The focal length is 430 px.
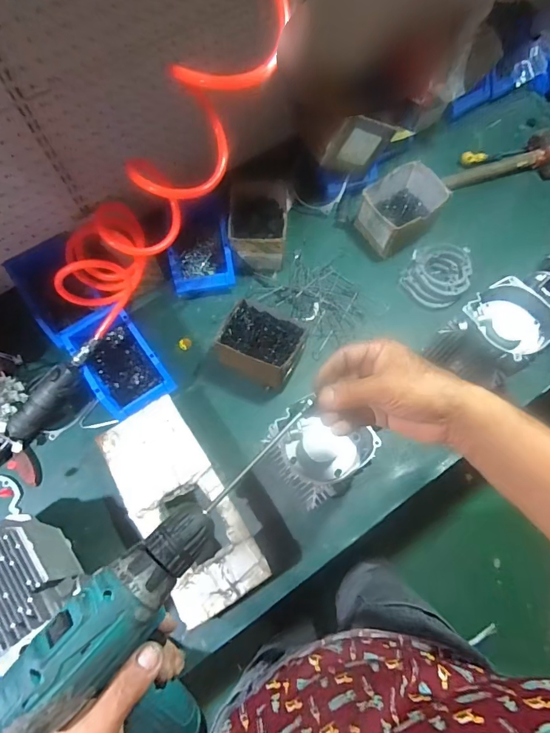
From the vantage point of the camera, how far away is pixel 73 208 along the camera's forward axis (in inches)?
31.01

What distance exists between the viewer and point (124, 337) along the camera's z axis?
0.79 metres

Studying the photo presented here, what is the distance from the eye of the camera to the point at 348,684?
1.059 ft

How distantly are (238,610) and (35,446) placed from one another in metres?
0.44

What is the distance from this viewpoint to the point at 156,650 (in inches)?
12.39

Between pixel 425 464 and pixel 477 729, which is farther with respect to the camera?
pixel 425 464

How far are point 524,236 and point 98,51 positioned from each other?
816mm

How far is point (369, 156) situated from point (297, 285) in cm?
28.7

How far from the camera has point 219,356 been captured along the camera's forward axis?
769 mm

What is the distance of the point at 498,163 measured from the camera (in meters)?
0.92

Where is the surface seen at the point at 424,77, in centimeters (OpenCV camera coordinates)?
(29.0, -56.2, 82.9)

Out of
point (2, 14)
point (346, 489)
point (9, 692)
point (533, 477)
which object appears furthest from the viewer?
point (346, 489)

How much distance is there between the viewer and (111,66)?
63.2 cm

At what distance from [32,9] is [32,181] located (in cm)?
24.5

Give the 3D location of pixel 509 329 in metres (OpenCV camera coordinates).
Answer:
(0.350, -0.055, 0.637)

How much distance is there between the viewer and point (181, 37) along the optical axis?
657mm

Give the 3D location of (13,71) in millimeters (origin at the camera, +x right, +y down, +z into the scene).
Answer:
(-351, -397, 574)

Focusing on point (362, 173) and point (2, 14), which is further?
point (362, 173)

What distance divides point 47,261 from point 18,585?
0.54m

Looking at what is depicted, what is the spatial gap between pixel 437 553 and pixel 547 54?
1352mm

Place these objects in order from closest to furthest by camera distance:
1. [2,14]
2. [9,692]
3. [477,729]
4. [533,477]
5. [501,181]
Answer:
1. [477,729]
2. [9,692]
3. [533,477]
4. [2,14]
5. [501,181]

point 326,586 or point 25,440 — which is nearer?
point 25,440

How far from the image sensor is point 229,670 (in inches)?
40.86
